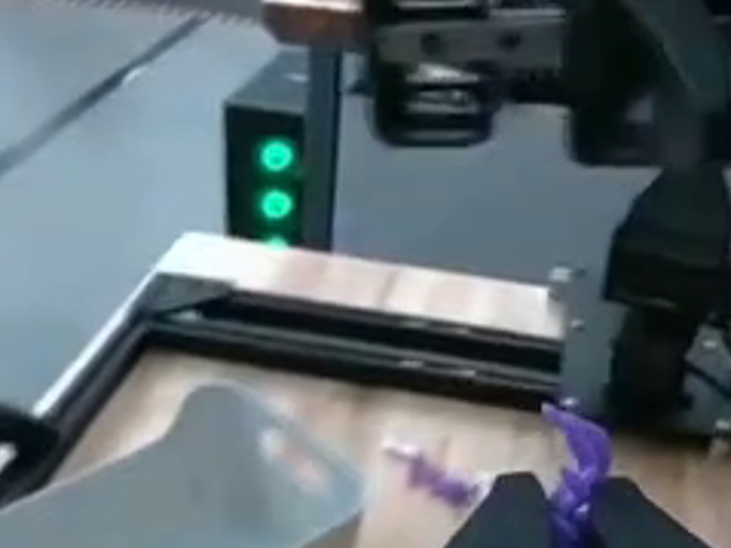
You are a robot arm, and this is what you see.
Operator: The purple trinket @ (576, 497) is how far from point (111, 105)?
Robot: approximately 3.69 m
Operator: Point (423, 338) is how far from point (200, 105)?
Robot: approximately 3.07 m
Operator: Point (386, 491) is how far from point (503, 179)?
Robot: approximately 1.05 m
